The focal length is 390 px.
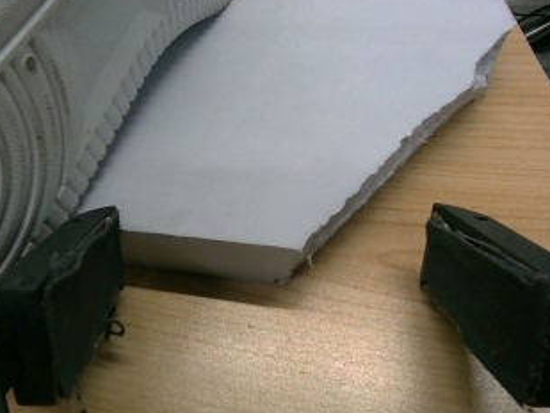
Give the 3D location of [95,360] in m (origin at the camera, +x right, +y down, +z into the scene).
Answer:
(-0.045, 0.039, 0.093)

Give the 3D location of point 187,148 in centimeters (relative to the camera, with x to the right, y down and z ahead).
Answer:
(-2.6, -1.7, 11.3)

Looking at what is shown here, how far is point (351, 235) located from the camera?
117 millimetres

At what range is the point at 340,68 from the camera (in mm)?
137

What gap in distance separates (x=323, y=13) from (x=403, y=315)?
0.124 metres

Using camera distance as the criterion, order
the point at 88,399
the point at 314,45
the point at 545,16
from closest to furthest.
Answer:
the point at 88,399 < the point at 314,45 < the point at 545,16

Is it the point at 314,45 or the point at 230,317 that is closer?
the point at 230,317

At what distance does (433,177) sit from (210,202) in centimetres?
7.5

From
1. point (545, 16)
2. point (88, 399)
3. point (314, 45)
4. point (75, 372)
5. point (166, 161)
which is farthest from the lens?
point (545, 16)

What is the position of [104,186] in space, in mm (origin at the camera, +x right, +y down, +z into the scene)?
(-48, -6, 104)

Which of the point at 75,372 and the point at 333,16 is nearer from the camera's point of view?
the point at 75,372

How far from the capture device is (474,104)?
15.4 centimetres

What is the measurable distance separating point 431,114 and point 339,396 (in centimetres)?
8.4

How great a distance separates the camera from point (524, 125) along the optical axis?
14.6 cm

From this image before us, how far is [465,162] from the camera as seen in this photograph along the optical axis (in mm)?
135

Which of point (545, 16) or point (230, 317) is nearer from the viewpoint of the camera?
point (230, 317)

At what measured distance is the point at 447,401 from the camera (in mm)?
90

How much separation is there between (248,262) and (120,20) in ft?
0.237

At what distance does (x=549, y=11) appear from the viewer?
1.400 metres

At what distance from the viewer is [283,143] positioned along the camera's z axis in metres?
0.114

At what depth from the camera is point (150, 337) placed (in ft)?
0.318

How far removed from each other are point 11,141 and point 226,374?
0.069 m

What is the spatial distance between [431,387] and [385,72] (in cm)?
9.7
